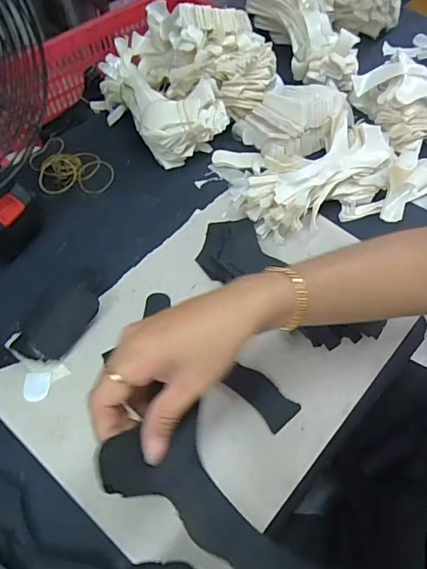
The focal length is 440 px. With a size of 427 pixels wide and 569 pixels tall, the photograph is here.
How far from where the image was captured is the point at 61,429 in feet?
1.29

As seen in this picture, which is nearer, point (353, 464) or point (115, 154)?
point (353, 464)

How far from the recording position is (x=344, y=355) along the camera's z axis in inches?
16.81

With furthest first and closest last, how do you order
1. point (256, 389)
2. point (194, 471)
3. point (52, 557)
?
point (256, 389), point (52, 557), point (194, 471)

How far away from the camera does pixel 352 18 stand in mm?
695

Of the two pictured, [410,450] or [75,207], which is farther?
[75,207]

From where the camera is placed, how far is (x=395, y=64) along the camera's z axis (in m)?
0.55

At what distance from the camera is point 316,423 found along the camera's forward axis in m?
0.39

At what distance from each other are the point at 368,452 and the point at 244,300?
1.029 ft

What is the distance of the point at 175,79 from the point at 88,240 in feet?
0.80

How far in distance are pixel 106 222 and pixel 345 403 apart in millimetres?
336

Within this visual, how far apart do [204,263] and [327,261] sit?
0.18 metres

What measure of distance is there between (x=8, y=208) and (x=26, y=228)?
1.02 inches

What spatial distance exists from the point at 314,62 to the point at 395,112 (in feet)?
0.46

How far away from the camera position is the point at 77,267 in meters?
0.48

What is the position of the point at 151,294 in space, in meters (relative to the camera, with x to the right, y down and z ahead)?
(-0.065, 0.011, 0.470)

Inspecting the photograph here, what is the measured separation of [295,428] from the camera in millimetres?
391

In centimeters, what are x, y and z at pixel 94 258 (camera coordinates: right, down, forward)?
(-13.0, -2.8, 49.0)

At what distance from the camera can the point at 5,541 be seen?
1.127ft

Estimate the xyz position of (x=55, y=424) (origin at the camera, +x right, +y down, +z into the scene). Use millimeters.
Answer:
(-141, 126, 397)

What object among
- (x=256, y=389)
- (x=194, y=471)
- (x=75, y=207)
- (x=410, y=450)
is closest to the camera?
(x=194, y=471)

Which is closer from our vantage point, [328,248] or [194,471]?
[194,471]

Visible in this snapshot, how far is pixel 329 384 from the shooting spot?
0.41 metres
